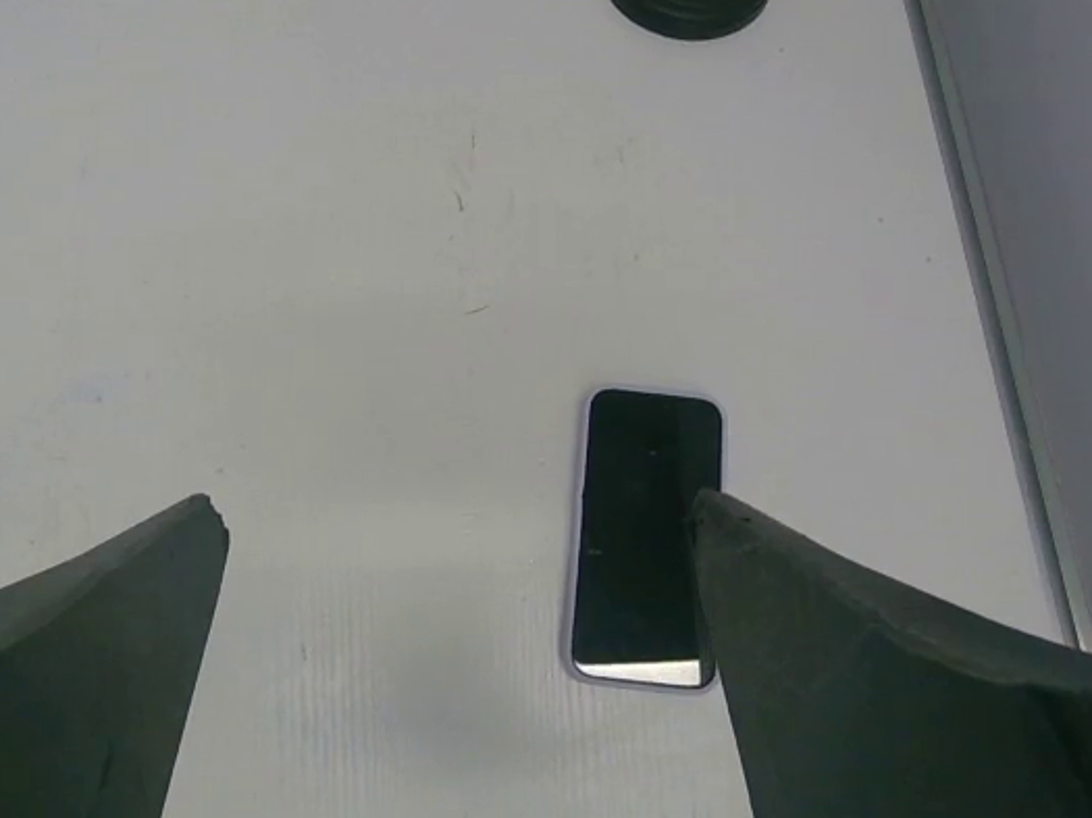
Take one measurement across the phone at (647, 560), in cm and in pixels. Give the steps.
Real span ~ 14.3 cm
Edges: (640, 682), (658, 393)
Apparent span = sqrt((658 - 640)**2 + (682 - 393)**2) = 290 px
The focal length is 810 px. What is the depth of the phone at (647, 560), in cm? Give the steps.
Depth = focal length * real span / apparent span = 810 * 14.3 / 290 = 39.9 cm
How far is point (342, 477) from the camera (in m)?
0.414
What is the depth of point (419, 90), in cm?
48.2
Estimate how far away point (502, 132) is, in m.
0.474
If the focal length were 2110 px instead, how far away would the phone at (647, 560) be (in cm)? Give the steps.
Depth = focal length * real span / apparent span = 2110 * 14.3 / 290 = 104.0 cm
